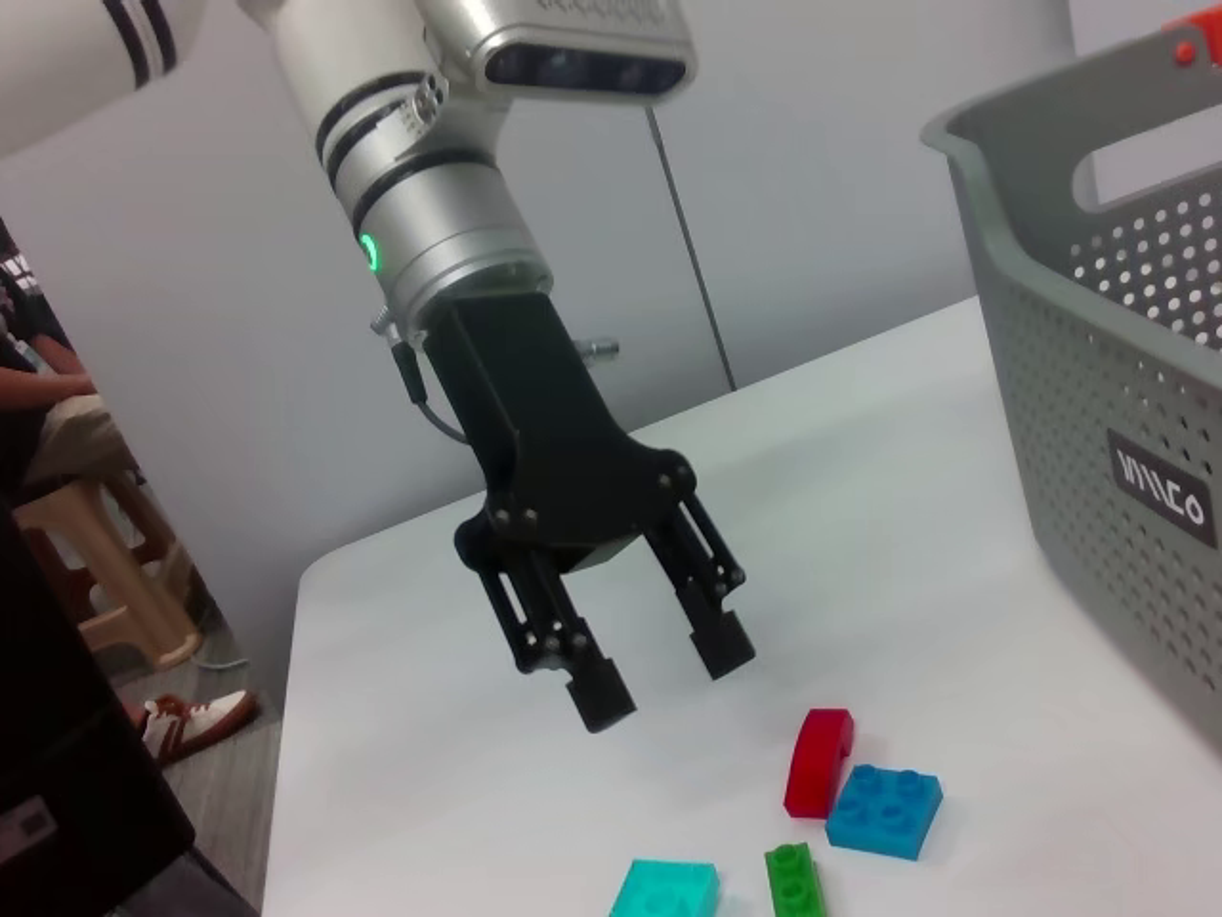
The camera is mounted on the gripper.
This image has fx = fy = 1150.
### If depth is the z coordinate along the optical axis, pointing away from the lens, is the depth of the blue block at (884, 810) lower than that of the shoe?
Yes

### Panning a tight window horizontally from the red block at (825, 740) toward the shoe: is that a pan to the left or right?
Left

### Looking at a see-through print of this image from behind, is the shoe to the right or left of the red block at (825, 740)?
Right

